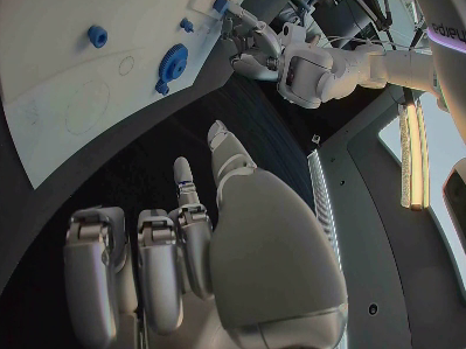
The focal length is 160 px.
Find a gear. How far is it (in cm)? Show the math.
Position in the image: (172, 65)
Edges: (162, 78), (185, 48)
Apparent size = √((185 − 162)² + (78 − 48)²) = 38 px
Real size ≈ 5.5 cm
Distance = focal length × real size / apparent size = 160 × 5.5 / 38 = 23.2 cm
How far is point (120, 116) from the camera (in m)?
0.208
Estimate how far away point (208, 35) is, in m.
0.260
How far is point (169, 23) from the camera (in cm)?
15.6
